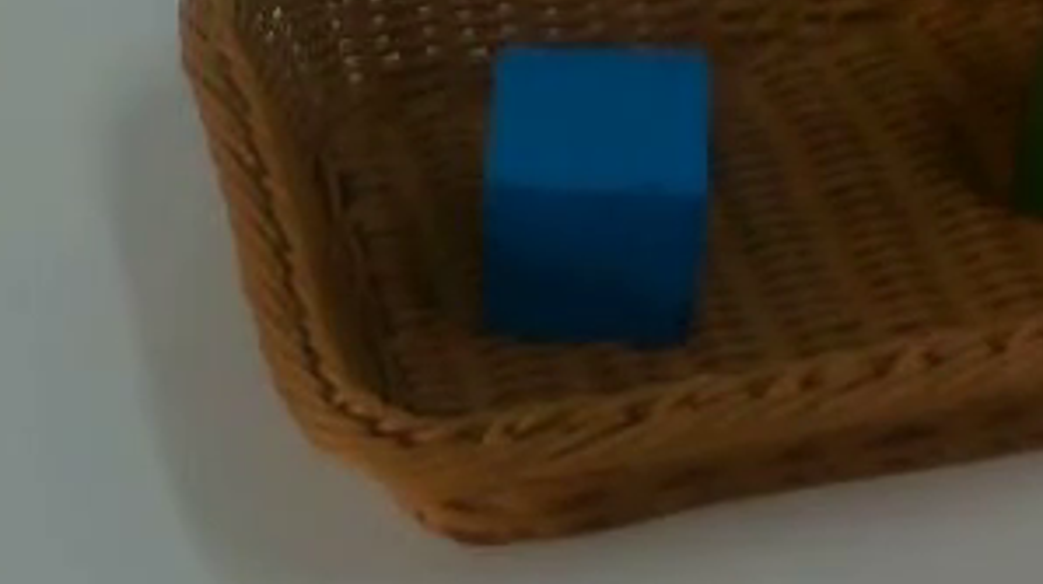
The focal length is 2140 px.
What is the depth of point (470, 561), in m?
0.492
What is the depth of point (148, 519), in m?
0.506
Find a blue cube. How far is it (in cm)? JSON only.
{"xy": [600, 166], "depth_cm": 48.3}
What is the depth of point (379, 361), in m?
0.517
